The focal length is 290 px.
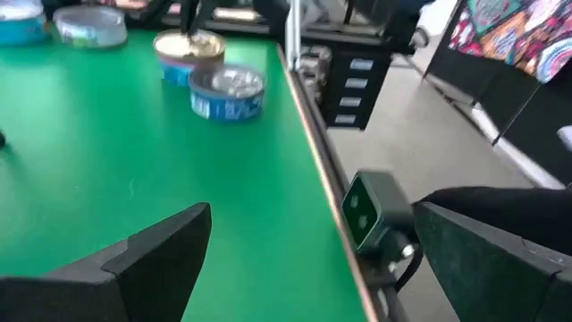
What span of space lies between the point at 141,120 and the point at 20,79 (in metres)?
0.156

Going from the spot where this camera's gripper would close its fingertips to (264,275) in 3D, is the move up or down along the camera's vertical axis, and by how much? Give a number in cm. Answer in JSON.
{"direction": "down", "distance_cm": 5.6}

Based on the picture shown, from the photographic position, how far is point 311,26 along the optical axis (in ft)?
1.892

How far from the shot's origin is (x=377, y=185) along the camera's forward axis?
200 mm

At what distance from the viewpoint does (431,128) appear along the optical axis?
2.040 meters

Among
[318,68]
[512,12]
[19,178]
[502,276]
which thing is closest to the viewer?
[502,276]

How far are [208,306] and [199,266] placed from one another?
96 mm

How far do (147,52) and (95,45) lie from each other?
0.218 ft

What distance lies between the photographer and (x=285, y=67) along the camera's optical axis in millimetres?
451

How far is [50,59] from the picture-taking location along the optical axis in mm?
361

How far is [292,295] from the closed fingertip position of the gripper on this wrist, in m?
0.102

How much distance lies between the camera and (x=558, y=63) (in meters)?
1.641

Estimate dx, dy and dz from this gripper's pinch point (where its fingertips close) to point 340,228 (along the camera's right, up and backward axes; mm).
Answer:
(32, -33, -123)

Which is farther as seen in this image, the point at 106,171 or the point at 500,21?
the point at 500,21

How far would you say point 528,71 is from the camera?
1.856 m

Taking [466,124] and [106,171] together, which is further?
[466,124]

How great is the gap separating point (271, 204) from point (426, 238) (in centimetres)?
15.6

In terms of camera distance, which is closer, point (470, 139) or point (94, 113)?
point (94, 113)

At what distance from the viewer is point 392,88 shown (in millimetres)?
2431

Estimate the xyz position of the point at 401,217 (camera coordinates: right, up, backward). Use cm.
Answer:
(7.2, -3.4, -18.4)

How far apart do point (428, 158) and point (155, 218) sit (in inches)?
71.16

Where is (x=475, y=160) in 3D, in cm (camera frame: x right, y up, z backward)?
(119.0, 2.1, -183.1)

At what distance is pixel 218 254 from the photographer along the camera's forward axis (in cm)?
20.1

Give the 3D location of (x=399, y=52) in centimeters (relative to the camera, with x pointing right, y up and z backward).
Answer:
(22.6, 22.6, -58.3)

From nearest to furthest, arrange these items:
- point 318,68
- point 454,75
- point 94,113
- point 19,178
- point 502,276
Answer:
point 502,276 < point 19,178 < point 94,113 < point 318,68 < point 454,75

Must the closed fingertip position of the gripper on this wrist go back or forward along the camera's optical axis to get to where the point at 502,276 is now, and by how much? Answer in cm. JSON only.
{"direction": "back", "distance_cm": 4.1}

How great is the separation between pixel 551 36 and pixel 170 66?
2.298 meters
